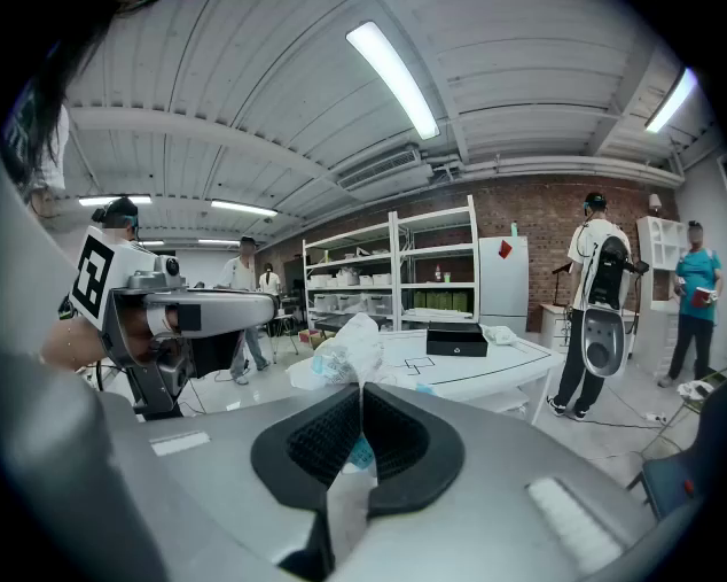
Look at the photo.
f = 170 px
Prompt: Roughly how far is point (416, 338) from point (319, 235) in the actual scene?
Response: Straight line: 3.94m.

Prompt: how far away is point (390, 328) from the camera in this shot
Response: Estimated at 2.54m.

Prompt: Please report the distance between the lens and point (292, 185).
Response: Roughly 2.83m.

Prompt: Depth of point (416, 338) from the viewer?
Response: Roughly 0.89m from the viewpoint.

